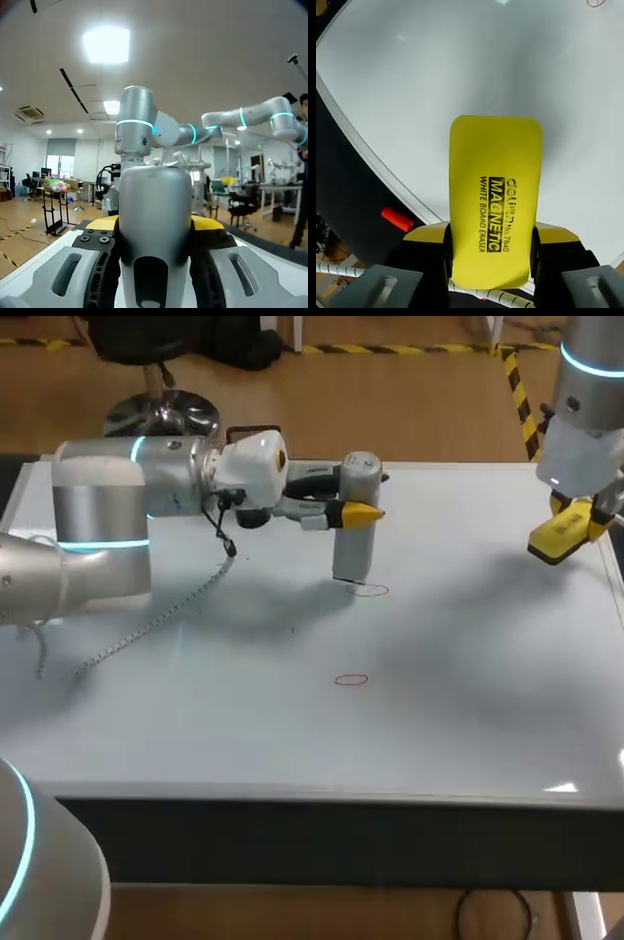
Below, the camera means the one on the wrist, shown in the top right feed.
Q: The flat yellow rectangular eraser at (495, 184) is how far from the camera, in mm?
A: 86 mm.
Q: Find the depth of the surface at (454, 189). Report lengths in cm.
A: 8.9 cm.
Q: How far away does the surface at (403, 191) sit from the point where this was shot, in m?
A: 0.193 m.
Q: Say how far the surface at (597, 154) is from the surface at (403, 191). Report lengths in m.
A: 0.209 m.
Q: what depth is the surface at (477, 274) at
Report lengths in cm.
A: 8.8 cm.
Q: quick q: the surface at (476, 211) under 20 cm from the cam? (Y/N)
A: Y.
